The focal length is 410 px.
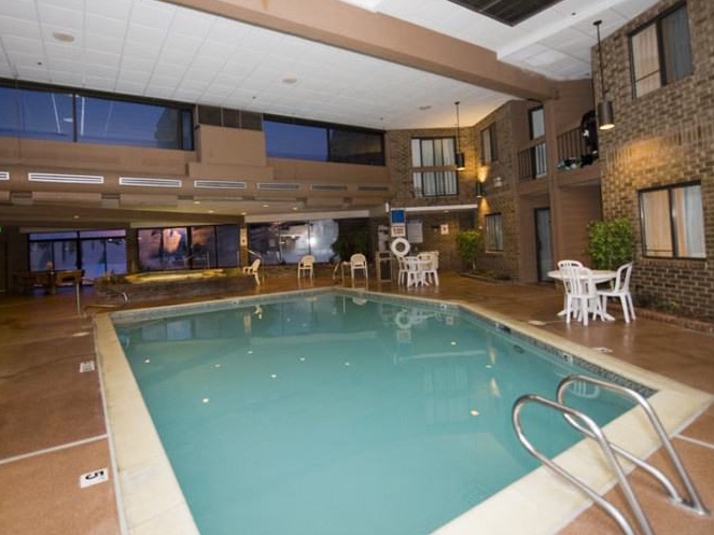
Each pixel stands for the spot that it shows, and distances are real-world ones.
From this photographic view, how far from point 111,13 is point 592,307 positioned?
7741 millimetres

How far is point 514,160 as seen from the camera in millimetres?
10425

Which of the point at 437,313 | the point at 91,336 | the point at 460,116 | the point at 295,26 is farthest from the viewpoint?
the point at 460,116

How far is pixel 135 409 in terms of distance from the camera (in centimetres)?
318

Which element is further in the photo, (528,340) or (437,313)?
(437,313)

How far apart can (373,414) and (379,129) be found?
10040mm

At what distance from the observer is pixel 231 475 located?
111 inches

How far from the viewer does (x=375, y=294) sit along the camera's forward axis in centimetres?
972

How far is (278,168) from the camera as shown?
993cm

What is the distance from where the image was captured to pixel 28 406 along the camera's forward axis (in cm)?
333

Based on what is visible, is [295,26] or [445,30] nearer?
[295,26]

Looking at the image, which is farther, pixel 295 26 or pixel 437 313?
pixel 437 313

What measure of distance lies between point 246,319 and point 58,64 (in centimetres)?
545

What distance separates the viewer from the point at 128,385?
12.1 ft

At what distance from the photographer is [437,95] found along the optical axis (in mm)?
9513

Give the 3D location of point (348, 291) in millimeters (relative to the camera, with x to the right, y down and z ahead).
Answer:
(-250, 614, 10746)

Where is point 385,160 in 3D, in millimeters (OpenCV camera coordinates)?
(806, -3189, 12364)

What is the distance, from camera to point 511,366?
187 inches

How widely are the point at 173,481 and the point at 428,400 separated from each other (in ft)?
7.83

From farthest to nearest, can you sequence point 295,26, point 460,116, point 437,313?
point 460,116, point 437,313, point 295,26

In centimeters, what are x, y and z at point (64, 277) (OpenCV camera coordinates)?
(-943, 31, 1265)

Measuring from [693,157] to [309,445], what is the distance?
19.9ft

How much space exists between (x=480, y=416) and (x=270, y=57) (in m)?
6.39
